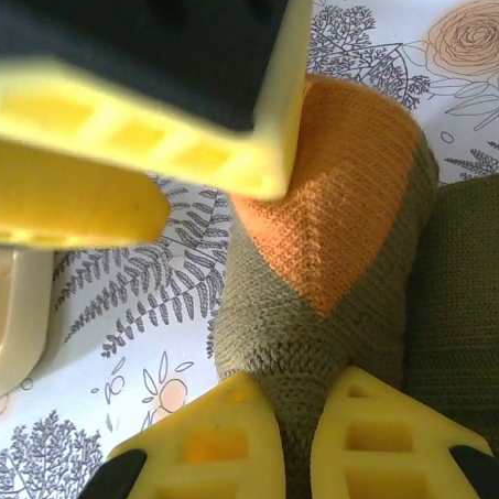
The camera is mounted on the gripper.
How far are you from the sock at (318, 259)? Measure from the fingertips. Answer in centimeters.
Distance from the claw tips to the sock at (318, 259) is estimated at 3 cm.
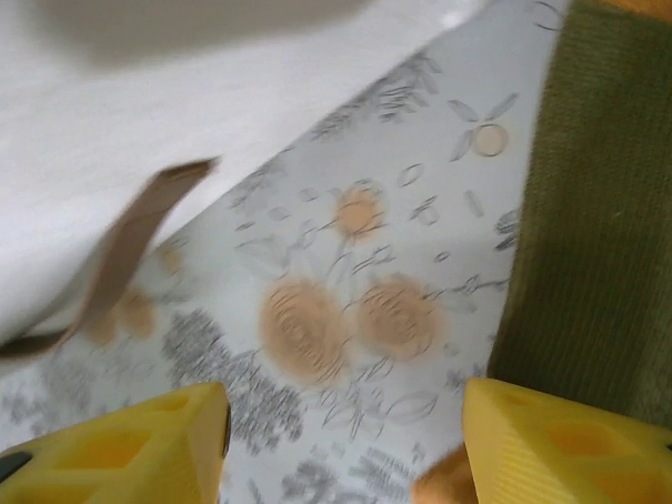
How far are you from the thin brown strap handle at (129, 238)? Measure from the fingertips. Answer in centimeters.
Distance from the claw tips to the thin brown strap handle at (129, 238) is estimated at 8 cm.
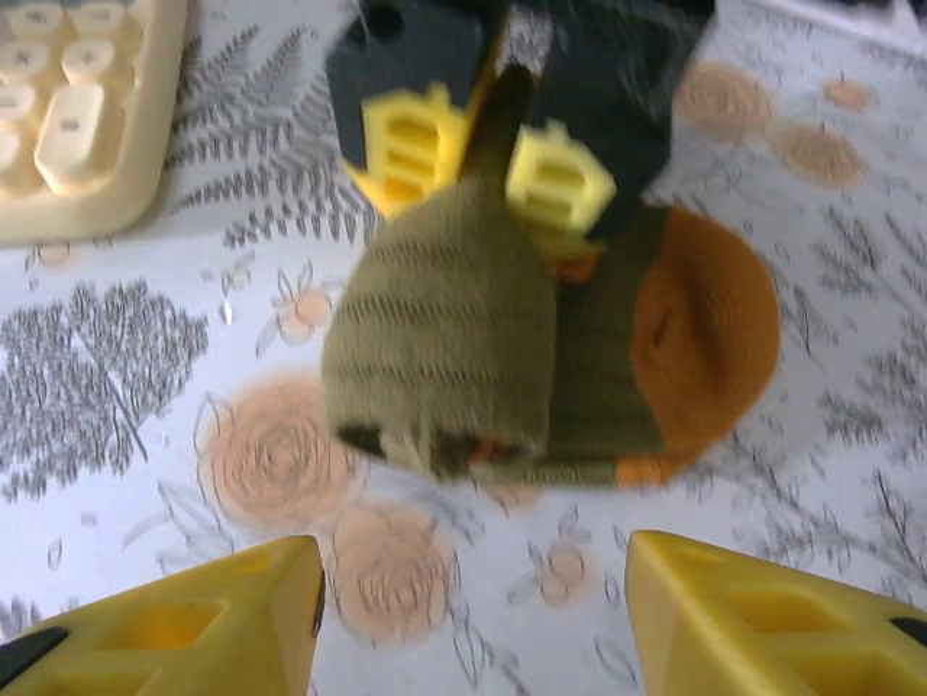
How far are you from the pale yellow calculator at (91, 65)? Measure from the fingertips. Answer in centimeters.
Distance from the claw tips to the pale yellow calculator at (91, 65) is estimated at 18 cm.
